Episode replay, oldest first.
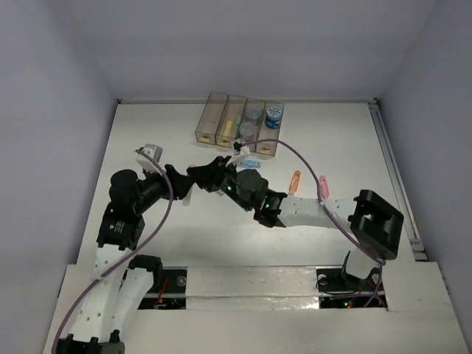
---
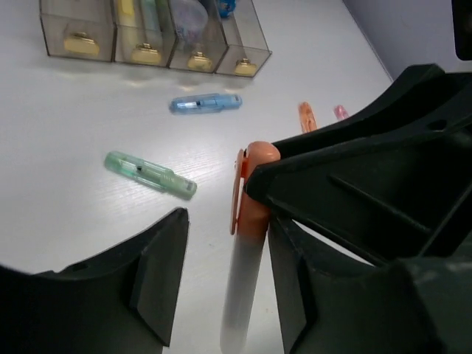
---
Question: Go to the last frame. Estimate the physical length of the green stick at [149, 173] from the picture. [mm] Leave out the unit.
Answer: 120

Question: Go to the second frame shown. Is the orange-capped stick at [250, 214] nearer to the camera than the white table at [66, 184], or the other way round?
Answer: orange-capped stick

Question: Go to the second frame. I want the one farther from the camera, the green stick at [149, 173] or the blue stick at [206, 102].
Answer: blue stick

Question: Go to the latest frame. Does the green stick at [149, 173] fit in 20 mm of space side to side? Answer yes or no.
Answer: no

